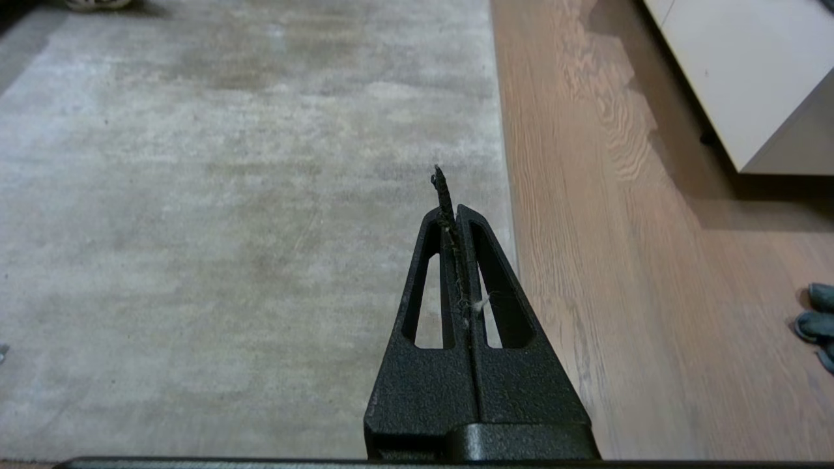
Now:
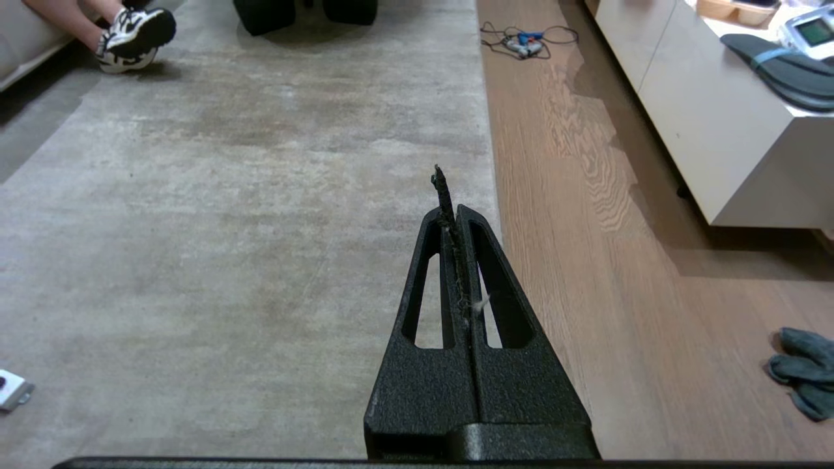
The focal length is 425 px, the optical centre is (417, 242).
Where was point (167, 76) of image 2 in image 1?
[142, 14]
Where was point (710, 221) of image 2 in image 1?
[739, 169]
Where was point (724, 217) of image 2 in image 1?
[755, 165]
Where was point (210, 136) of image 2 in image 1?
[191, 79]
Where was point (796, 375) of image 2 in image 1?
[825, 333]
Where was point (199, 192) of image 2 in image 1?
[181, 140]
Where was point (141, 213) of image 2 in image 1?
[118, 163]
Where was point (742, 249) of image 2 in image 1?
[770, 199]
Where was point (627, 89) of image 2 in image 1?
[648, 26]
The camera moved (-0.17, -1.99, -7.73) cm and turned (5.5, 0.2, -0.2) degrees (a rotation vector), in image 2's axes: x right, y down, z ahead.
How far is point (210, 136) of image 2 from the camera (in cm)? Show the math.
Match in image 1: (191, 79)
Lens distortion: small
Without the rotation = (191, 79) rotated by (-5.5, -0.2, 0.2) degrees = (197, 123)
Disparity in x = 197 - 210 = -13 px
Pixels from centre = 197 - 417 = -220 px
Depth = (focal length × move right - pixels from centre × move ahead) / disparity = (425 × (-0.17) - (-220) × (-7.73)) / (-13) = (-72.25 - 1700.6) / (-13) = -1772.85 / (-13) = 136.4 cm
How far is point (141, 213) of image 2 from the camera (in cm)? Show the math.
Match in image 1: (118, 163)
Lens distortion: small
Without the rotation = (118, 163) rotated by (-5.5, -0.2, 0.2) degrees = (120, 203)
Disparity in x = 120 - 141 = -21 px
Pixels from centre = 120 - 417 = -297 px
Depth = (focal length × move right - pixels from centre × move ahead) / disparity = (425 × (-0.17) - (-297) × (-7.73)) / (-21) = (-72.25 - 2295.81) / (-21) = -2368.06 / (-21) = 112.8 cm
